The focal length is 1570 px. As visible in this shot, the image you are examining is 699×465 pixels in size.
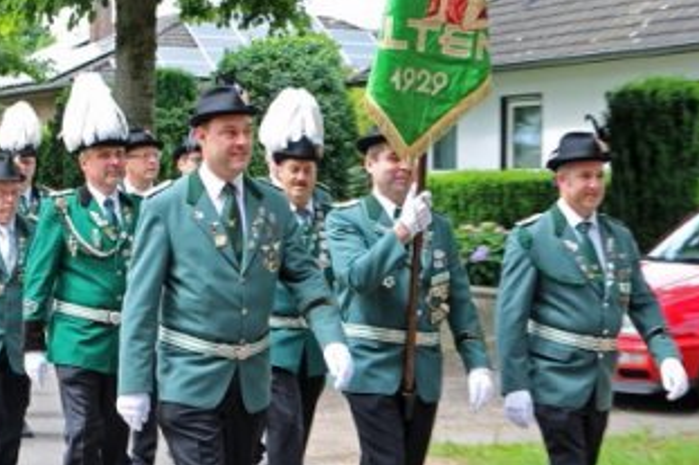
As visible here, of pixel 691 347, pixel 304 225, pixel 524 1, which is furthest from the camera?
pixel 524 1

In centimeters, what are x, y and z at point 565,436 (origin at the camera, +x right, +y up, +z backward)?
(89, -85, -655)

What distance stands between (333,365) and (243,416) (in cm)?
51

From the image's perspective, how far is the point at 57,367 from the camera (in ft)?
23.7

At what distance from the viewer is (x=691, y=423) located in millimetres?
12080

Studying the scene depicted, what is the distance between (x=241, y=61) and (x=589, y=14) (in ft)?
23.8

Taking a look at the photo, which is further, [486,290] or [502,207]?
[502,207]

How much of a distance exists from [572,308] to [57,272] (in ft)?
7.93

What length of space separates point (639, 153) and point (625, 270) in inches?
510

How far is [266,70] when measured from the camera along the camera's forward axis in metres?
29.6

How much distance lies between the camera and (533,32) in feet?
87.0

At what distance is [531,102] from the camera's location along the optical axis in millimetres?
26446

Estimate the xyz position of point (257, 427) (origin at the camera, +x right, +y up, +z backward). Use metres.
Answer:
(-0.37, -0.78, -6.25)

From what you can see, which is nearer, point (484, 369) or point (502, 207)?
point (484, 369)

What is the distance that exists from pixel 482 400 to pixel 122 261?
1951mm

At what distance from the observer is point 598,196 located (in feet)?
22.0

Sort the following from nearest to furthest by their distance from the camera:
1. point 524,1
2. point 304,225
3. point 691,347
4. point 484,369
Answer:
point 484,369
point 304,225
point 691,347
point 524,1

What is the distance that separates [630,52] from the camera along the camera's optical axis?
23513 mm

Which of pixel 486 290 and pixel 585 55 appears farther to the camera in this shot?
pixel 585 55

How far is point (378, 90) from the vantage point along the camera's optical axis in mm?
6533

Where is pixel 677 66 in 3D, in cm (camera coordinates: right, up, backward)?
(482, 245, -2348)

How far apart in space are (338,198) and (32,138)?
1868cm

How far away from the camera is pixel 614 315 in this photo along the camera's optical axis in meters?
6.69
